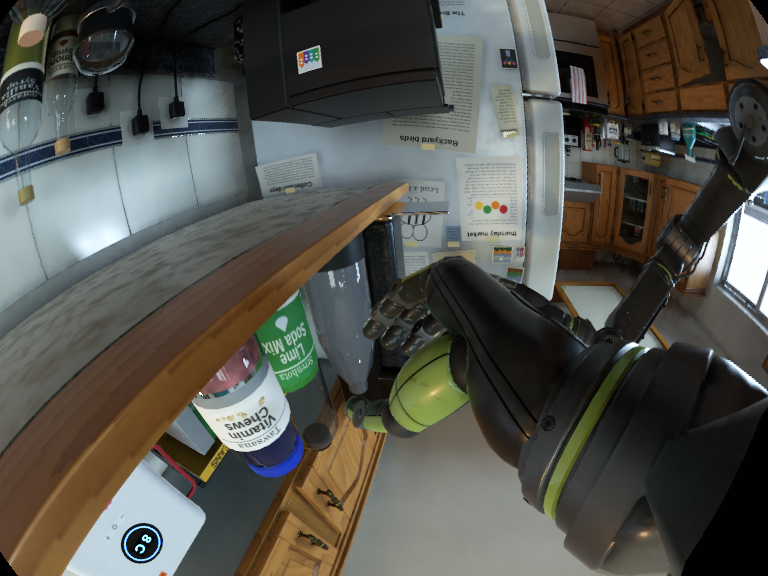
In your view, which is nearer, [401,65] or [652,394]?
[652,394]

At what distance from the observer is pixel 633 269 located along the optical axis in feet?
7.629

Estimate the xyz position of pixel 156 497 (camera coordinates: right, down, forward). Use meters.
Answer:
(-0.266, 0.245, 0.183)

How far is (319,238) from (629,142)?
3.517m

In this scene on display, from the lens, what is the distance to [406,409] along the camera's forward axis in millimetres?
105

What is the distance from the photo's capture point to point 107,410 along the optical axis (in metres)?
0.061

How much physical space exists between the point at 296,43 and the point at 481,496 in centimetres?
133.9

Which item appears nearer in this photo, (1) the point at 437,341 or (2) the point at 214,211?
(1) the point at 437,341

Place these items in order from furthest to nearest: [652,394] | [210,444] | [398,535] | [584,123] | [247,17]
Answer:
[584,123] > [398,535] > [210,444] > [247,17] > [652,394]

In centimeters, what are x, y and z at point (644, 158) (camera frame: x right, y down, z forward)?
(262.8, -130.7, 173.9)

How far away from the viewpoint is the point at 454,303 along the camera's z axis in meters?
0.109

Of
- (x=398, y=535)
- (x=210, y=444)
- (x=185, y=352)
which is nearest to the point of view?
(x=185, y=352)

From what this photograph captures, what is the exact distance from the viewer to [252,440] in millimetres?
156

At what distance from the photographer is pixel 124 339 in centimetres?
10.6

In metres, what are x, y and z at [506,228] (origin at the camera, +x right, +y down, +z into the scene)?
(0.291, -0.142, 0.615)

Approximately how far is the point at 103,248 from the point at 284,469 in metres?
0.487

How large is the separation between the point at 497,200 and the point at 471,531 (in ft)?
3.599

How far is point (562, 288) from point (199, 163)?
2.287 m

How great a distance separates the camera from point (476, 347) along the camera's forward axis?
0.086 m

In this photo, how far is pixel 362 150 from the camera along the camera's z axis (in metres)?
0.612

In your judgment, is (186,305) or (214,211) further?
(214,211)

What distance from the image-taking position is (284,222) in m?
0.309

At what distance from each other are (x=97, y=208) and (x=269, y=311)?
19.41 inches
